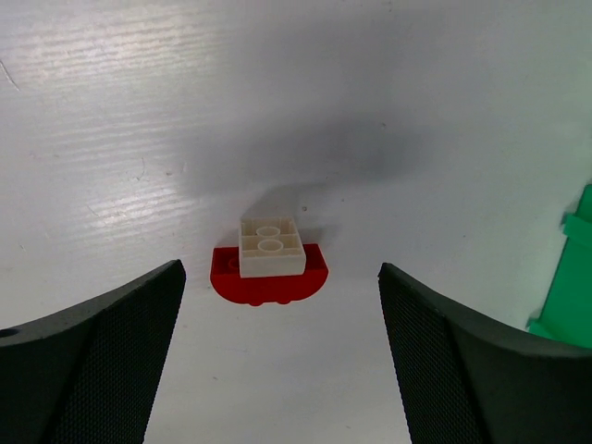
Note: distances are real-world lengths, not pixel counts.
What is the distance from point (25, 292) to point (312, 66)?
206 millimetres

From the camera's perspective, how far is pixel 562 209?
0.236m

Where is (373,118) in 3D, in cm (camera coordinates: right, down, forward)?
(4.2, -5.7, 19.4)

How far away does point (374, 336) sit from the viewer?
10.23 inches

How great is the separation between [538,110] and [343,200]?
12.3 centimetres

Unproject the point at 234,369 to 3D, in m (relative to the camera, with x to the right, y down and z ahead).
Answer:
(-0.043, 0.103, 0.255)

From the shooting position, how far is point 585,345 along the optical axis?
235mm

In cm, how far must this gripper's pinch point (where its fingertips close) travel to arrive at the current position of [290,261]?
2.8

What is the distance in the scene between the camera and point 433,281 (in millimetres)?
246

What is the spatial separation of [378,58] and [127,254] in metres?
0.174

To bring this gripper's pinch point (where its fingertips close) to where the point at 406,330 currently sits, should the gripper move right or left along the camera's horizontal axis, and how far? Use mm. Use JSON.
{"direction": "right", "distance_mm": 41}

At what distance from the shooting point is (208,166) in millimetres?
193

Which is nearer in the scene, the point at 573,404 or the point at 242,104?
the point at 573,404

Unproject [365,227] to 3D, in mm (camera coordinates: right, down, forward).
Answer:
(43, 2, 222)

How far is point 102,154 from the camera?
18.3 centimetres

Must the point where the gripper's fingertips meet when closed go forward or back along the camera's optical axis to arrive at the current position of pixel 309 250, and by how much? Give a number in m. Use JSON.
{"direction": "forward", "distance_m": 0.061}

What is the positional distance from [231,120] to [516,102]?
15.8 cm

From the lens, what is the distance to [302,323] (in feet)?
0.808

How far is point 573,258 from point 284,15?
24.1 centimetres

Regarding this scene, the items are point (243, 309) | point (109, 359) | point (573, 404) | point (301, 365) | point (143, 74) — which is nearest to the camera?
point (573, 404)

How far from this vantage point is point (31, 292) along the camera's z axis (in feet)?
0.688

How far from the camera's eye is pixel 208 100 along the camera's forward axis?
17.9cm

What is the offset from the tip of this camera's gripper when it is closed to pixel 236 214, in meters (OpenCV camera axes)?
(-0.027, -0.023, 0.057)

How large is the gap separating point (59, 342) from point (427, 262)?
0.704 ft

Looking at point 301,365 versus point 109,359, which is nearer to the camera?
point 109,359

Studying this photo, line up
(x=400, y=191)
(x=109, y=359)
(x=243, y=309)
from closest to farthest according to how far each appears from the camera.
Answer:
(x=109, y=359) → (x=400, y=191) → (x=243, y=309)

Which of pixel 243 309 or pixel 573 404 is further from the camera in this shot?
pixel 243 309
